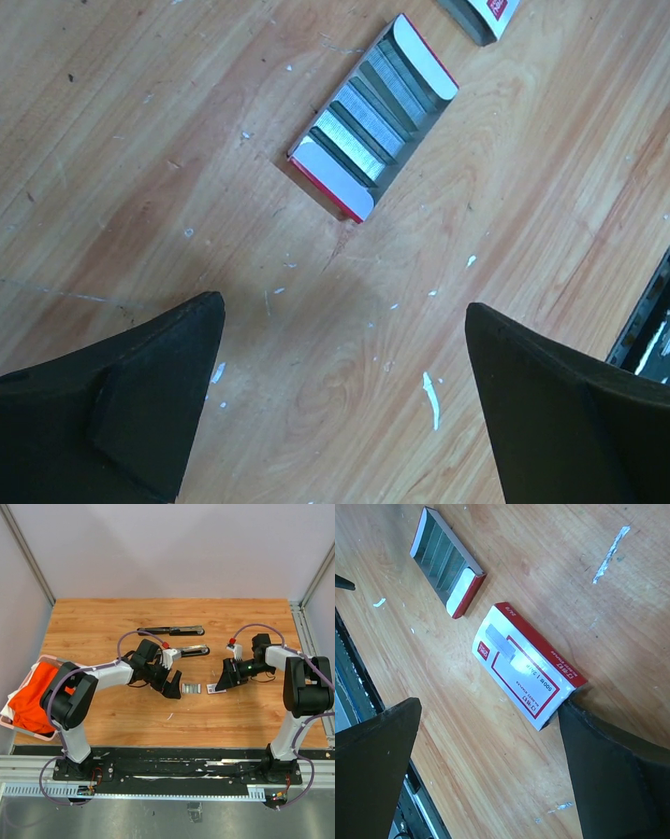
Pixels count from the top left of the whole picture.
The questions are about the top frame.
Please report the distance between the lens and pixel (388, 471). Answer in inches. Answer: 7.9 inches
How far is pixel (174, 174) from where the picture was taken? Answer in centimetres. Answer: 14.2 centimetres
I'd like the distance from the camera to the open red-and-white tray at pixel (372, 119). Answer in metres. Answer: 0.161 metres
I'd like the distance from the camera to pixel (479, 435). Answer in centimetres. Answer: 22.4 centimetres
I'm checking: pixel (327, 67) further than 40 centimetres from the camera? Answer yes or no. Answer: No
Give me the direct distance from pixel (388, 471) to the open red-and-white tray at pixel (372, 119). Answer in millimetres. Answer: 162 millimetres
